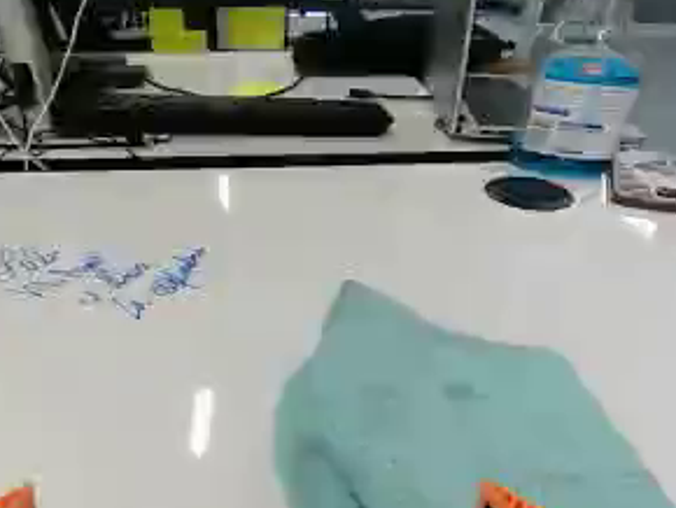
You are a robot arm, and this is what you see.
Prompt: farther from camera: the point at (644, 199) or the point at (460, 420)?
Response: The point at (644, 199)

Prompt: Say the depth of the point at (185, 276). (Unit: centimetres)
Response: 45 cm

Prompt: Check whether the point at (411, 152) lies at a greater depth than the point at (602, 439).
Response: Yes

